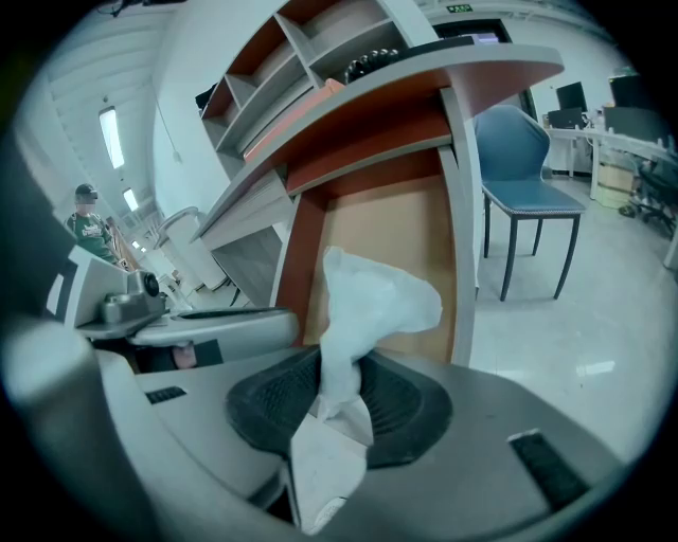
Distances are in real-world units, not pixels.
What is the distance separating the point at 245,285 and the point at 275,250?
0.259 metres

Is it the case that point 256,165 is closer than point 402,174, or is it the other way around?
point 256,165

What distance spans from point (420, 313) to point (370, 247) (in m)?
0.115

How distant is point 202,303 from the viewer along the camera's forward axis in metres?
1.407

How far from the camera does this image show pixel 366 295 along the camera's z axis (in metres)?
0.097

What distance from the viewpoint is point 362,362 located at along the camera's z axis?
90 mm

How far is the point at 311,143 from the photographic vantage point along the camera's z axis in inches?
6.08

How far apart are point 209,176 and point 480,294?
1922 mm

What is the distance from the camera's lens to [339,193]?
23.8 centimetres

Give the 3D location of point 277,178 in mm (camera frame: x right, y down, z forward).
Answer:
(-85, -129, 202)

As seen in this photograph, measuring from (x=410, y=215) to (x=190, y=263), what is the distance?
6.016 feet

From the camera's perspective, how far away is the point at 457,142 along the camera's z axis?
0.310ft

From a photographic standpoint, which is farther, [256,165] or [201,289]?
[201,289]

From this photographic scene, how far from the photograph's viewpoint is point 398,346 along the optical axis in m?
0.148

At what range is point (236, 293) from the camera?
953 mm

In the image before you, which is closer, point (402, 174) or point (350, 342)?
point (350, 342)

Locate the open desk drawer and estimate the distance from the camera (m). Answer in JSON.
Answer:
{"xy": [397, 228], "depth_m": 0.180}

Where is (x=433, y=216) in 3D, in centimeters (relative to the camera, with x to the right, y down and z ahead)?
(10.8, -5.9, 15.9)

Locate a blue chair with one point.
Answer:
[525,174]
